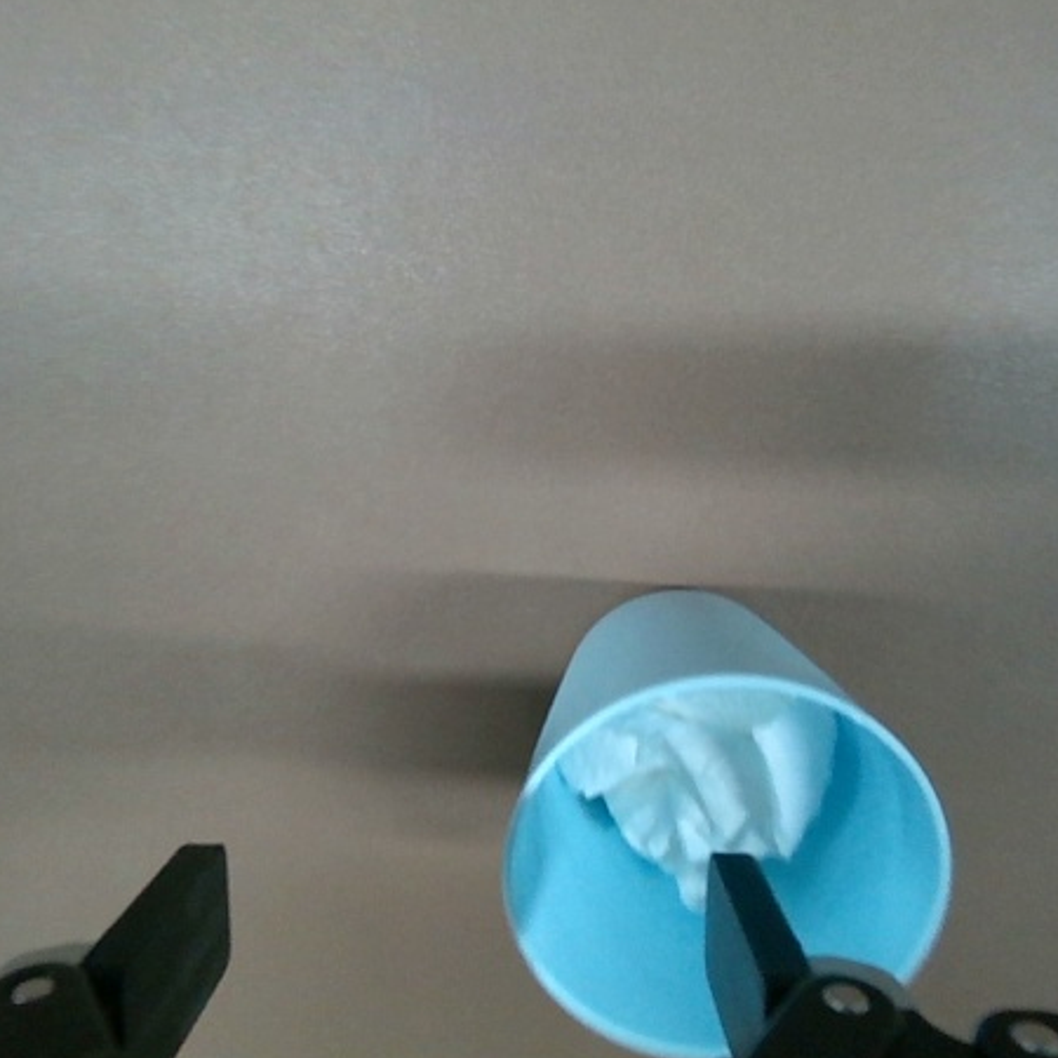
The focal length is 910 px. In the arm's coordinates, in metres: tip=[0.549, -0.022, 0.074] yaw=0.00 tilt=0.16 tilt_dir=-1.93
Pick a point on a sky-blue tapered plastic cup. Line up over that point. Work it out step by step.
Sky-blue tapered plastic cup: at (607, 936)
Where the gripper would land: (501, 731)
Offset right in the image ≈ 0.026 m
Offset up in the image ≈ -0.020 m
Image right, in the arm's axes = (cos(yaw), sin(yaw)) = (cos(0.00), sin(0.00)) = (1.000, 0.000)
Image up, in the arm's axes = (-sin(yaw), cos(yaw)) = (0.000, 1.000)
Move = offset right × image right + offset up × image up = 0.026 × (1.000, 0.000) + (-0.020) × (0.000, 1.000) = (0.026, -0.020) m
Target = tip + move = (0.549, -0.022) + (0.026, -0.020) = (0.575, -0.042) m
Distance to move = √(0.026² + (-0.020)²) = 0.033 m
Lined up already (within 0.02 m)? 0.033 ≥ 0.02, so no
